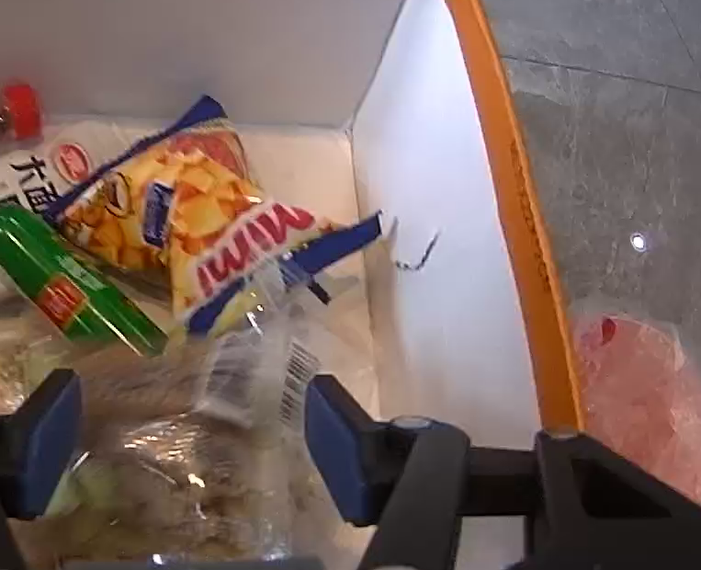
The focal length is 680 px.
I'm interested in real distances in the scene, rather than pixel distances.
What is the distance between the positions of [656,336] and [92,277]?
1.470 feet

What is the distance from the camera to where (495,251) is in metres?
0.175

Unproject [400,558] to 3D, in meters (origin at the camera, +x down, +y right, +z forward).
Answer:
(0.027, 0.006, 0.066)

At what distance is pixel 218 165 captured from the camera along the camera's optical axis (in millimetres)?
207

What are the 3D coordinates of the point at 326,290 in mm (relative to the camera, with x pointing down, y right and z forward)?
(2, -8, 233)

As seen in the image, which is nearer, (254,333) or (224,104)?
(254,333)

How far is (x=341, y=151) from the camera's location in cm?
28.2

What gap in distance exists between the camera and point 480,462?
0.318 ft

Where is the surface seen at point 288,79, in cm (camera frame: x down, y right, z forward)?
(-7.7, -2.2, 25.0)

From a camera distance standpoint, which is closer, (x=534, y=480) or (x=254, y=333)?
(x=534, y=480)

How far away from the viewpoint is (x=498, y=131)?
6.91 inches

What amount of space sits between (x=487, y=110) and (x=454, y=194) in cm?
2.7

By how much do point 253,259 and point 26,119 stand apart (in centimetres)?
10.7

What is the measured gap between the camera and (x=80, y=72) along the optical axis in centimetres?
22.7

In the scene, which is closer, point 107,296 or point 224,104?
point 107,296

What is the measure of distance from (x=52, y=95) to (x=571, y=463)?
0.738 feet

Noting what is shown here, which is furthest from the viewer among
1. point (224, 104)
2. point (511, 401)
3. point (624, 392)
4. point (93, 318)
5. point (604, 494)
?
point (624, 392)

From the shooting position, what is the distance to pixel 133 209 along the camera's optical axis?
20.0 centimetres

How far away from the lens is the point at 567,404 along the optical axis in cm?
14.6

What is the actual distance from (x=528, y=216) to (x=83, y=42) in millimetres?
159

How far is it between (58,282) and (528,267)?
13.2 centimetres

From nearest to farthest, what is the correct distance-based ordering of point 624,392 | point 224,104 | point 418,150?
point 418,150 → point 224,104 → point 624,392

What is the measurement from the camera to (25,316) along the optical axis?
19.0cm
